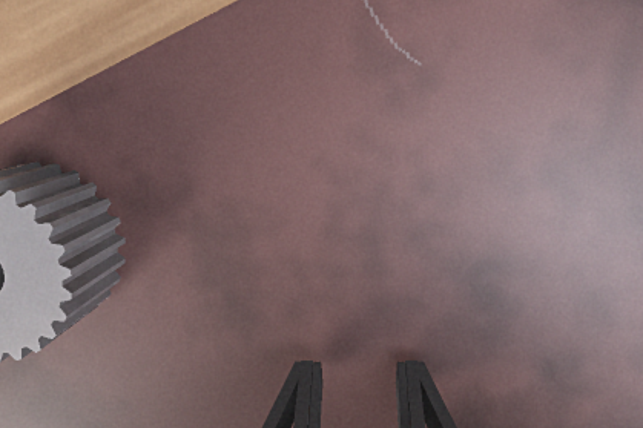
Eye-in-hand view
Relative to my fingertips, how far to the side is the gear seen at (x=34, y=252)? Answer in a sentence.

It comes to 59 mm to the left.

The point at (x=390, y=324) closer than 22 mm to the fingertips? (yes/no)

Yes

